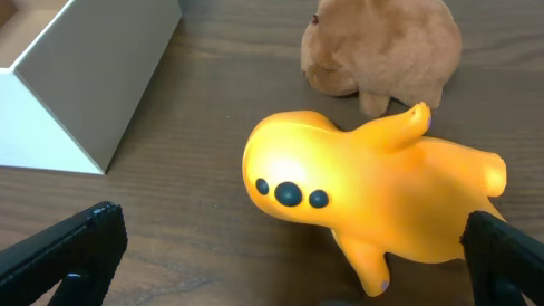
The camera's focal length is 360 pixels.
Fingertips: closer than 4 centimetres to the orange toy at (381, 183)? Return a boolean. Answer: False
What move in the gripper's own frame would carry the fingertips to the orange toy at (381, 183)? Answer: Right 4.3 centimetres / down 3.5 centimetres / forward 6.9 centimetres
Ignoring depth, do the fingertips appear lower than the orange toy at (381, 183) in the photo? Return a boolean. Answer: True
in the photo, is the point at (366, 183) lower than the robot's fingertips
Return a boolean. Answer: False
